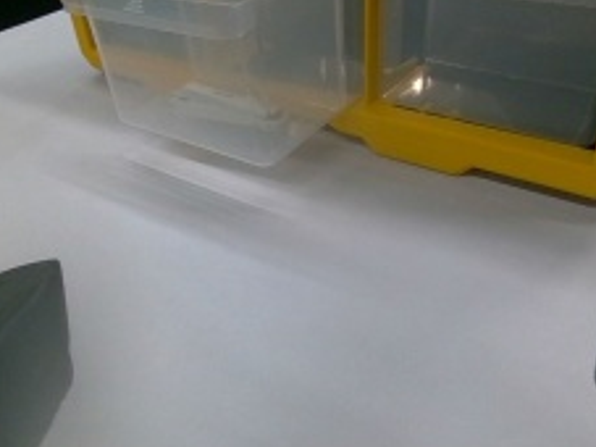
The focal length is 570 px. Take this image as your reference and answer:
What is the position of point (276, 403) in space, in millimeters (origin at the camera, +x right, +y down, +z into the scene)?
(-7, 63, 196)

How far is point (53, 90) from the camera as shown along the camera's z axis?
1.453 feet

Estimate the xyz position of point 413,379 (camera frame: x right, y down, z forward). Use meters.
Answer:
(0.041, 0.055, 0.201)

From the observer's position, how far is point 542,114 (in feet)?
0.91

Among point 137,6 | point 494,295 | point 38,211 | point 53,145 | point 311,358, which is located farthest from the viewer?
point 53,145

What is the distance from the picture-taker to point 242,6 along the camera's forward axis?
0.744 ft

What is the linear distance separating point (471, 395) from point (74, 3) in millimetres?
252

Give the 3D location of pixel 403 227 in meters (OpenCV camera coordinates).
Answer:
(0.049, 0.002, 0.272)

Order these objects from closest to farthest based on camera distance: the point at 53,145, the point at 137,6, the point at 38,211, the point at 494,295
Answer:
1. the point at 494,295
2. the point at 137,6
3. the point at 38,211
4. the point at 53,145

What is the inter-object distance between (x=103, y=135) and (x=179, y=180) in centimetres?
8.8

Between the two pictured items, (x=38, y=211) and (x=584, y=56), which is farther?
(x=38, y=211)

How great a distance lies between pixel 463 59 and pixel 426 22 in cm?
2.6

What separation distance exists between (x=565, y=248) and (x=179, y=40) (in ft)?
0.64

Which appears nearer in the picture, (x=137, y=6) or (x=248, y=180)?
(x=137, y=6)

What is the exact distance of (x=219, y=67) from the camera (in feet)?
0.83

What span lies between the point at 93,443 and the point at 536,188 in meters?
0.23

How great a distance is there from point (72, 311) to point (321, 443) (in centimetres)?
12.3

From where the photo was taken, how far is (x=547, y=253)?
250 mm

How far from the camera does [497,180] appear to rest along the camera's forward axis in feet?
0.98

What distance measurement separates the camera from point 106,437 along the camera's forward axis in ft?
0.62

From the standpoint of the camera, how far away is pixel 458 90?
29.6 cm

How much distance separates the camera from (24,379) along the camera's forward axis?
0.08m
